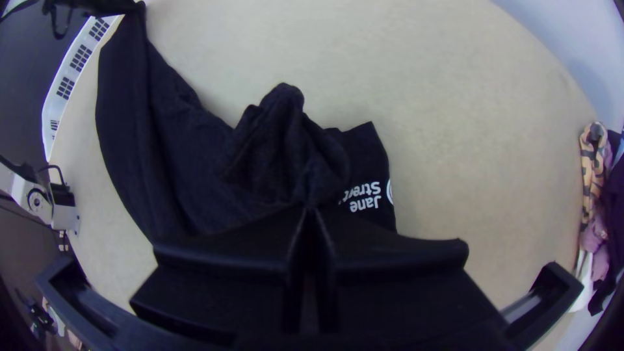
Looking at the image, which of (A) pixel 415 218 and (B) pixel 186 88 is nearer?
(A) pixel 415 218

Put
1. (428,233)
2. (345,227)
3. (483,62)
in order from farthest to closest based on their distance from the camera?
(483,62)
(428,233)
(345,227)

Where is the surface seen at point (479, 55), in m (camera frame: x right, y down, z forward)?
(0.195, -0.110, 0.190)

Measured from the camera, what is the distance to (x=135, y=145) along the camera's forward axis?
0.203m

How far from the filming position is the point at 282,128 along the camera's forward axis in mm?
127

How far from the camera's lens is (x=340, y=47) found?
0.207 meters

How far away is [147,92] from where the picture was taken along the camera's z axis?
21.8 cm

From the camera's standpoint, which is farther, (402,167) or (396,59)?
(396,59)

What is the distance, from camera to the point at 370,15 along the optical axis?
21.4 cm

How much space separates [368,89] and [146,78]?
0.891ft

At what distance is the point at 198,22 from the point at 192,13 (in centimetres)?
3.4

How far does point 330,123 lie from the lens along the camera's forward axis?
191 millimetres

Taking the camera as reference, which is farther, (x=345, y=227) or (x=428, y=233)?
(x=428, y=233)

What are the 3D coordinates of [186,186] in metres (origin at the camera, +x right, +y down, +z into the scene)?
(-0.121, 0.036, 0.188)

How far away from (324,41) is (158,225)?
25.5cm

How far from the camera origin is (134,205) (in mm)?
189

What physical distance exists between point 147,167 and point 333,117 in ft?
0.658

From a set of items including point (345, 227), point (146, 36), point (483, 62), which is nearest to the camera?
point (345, 227)

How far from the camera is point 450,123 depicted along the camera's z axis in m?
0.179

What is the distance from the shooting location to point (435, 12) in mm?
208

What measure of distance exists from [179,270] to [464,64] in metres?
0.275

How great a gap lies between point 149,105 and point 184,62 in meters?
0.069

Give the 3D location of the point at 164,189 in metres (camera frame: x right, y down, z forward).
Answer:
(-0.150, 0.041, 0.188)
